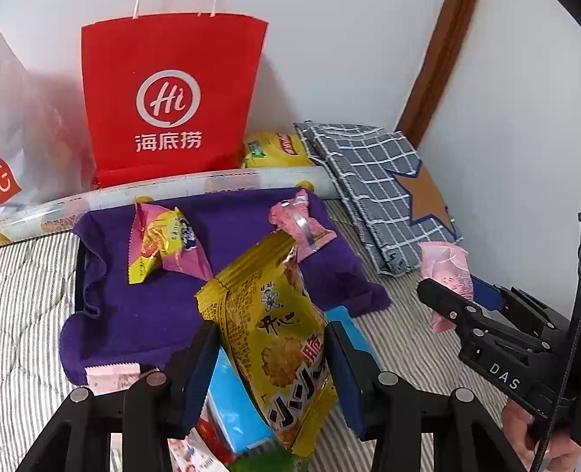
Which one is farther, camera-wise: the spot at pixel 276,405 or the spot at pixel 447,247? the spot at pixel 447,247
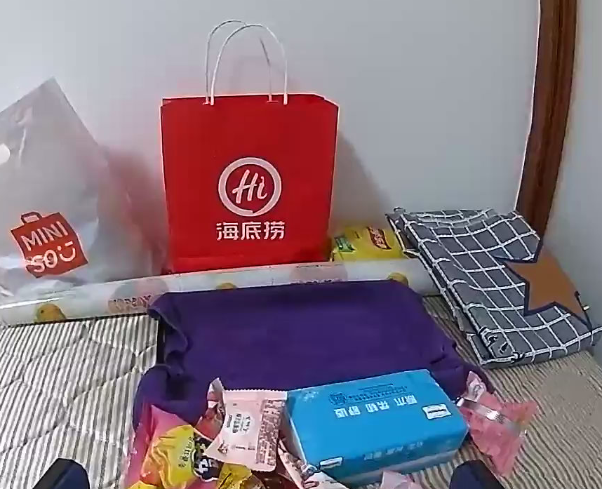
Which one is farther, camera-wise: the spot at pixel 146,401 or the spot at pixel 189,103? the spot at pixel 189,103
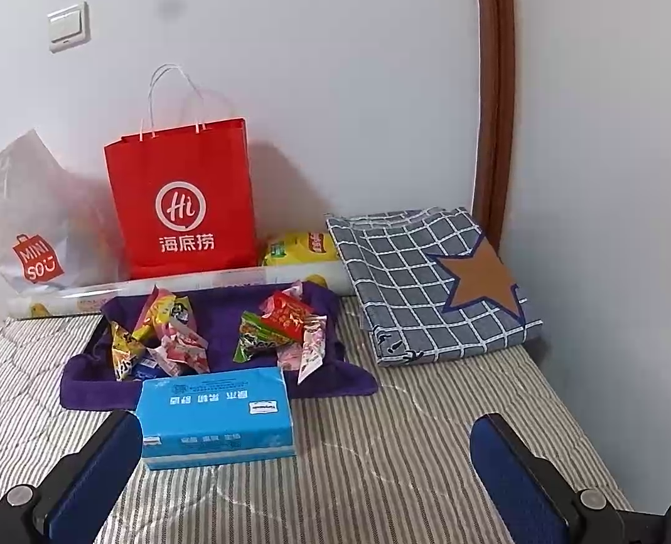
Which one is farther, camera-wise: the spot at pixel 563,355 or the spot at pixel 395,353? the spot at pixel 563,355
